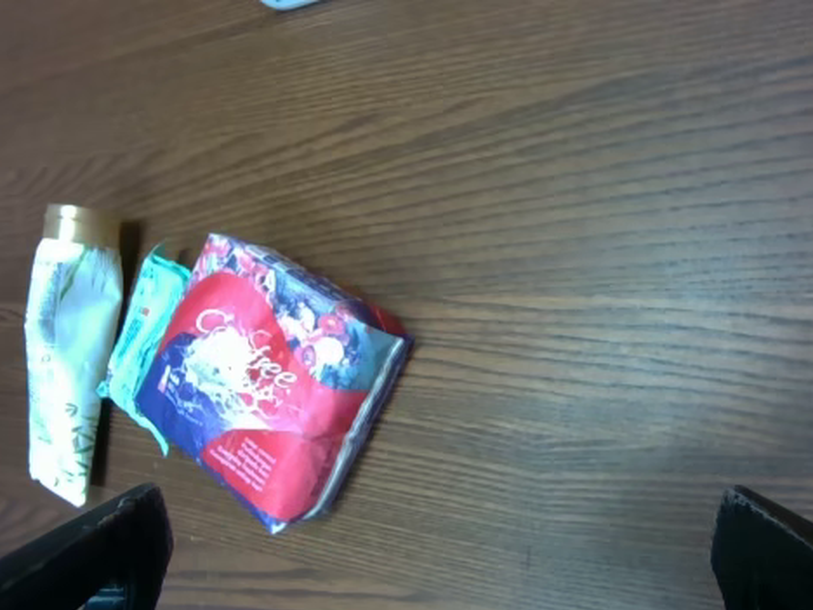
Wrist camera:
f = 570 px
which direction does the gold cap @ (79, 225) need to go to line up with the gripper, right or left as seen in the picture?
right
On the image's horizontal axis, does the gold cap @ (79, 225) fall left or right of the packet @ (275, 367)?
left
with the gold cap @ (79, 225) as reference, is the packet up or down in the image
down
